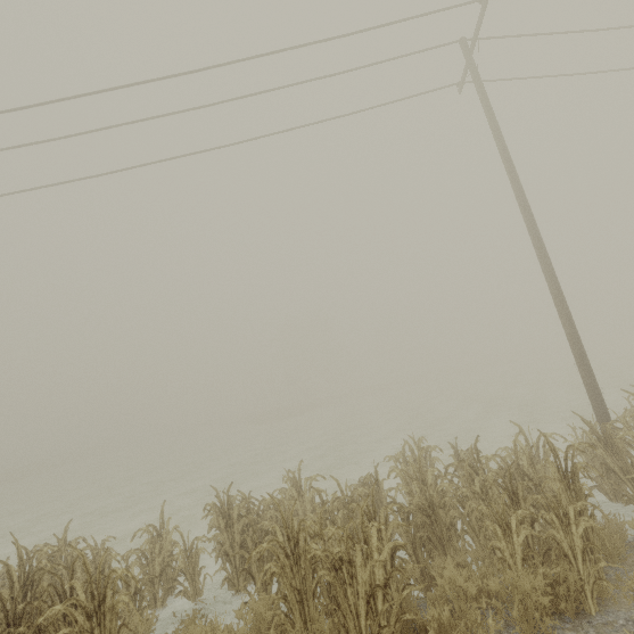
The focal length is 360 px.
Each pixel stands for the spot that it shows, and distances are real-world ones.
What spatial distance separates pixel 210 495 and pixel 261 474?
10.2 ft

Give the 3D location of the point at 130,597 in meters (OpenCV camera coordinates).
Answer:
(-2.93, 4.43, 5.49)

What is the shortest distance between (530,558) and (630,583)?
3.34 ft

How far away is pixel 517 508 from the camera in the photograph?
4773 millimetres

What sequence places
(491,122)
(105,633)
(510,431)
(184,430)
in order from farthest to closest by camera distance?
(184,430), (510,431), (491,122), (105,633)

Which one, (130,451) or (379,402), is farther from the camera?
(130,451)

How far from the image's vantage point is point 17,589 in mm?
4778

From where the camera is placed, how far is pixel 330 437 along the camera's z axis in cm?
2670

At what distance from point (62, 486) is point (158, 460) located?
329 inches

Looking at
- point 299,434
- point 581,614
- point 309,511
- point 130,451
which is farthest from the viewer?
point 130,451

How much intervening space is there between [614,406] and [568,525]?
1466 centimetres

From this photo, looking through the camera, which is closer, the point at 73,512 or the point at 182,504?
the point at 182,504

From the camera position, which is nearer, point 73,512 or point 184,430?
point 73,512

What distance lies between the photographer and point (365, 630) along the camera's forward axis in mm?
3630

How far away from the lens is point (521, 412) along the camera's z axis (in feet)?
62.3
